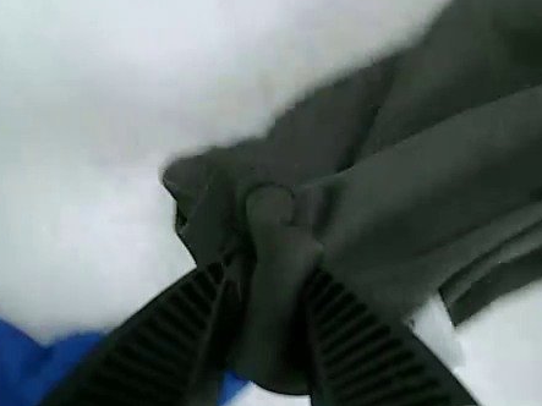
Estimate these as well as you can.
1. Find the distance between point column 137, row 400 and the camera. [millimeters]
87
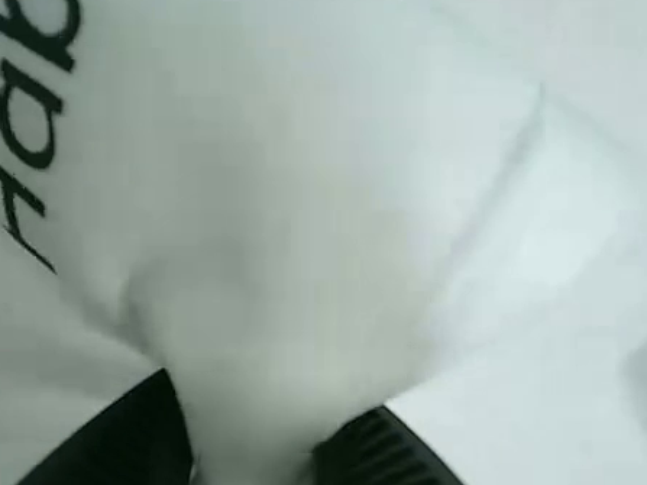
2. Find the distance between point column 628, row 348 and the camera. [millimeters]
166
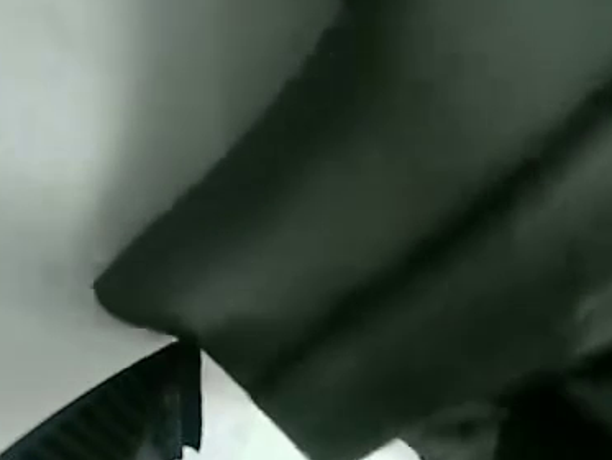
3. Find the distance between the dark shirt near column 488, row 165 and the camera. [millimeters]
92
